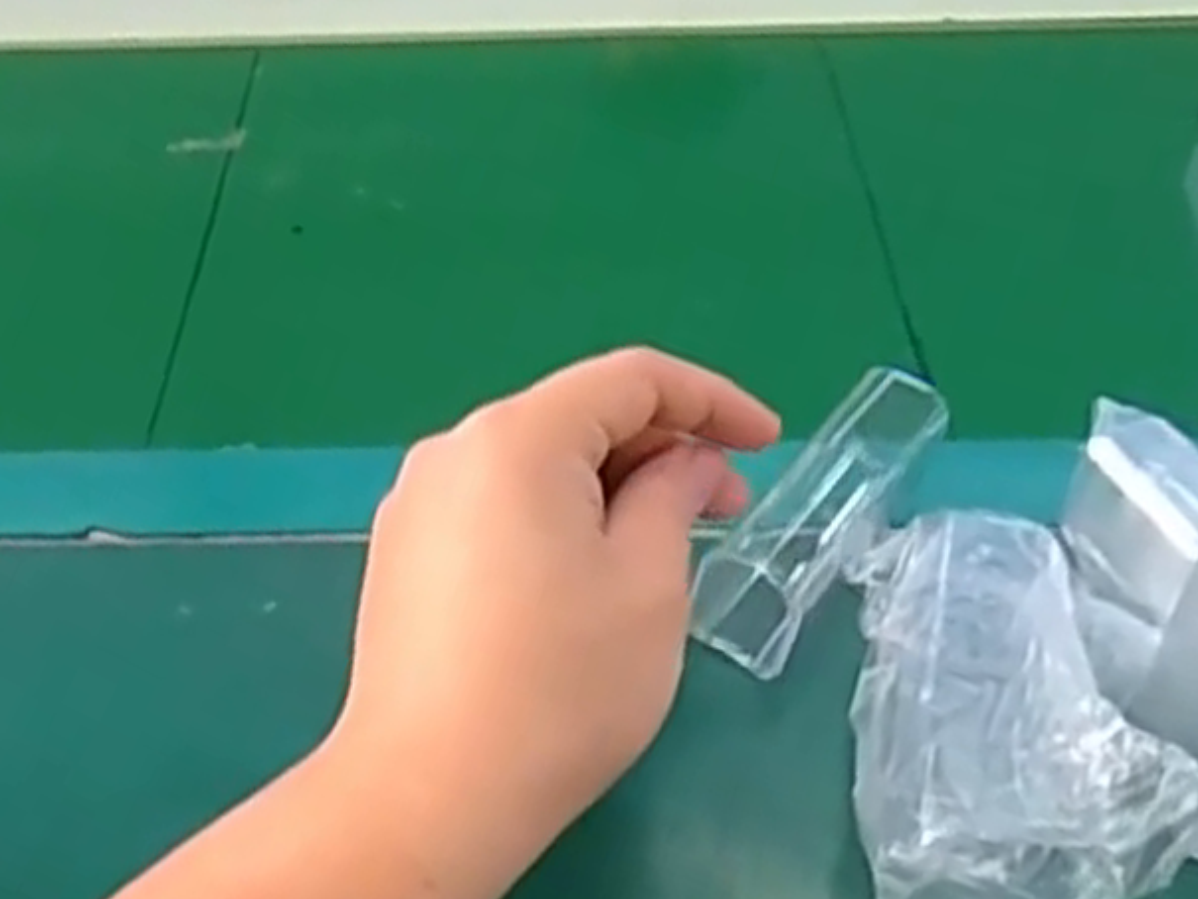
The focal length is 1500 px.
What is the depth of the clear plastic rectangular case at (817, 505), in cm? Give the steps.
Endpoints: (916, 376), (715, 651)
True size ≈ 10.3 cm
Apparent size = √((916 - 715)² + (651 - 376)²) = 341 px
Distance = focal length · true size / apparent size = 1500 · 10.3 / 341 = 45.3 cm
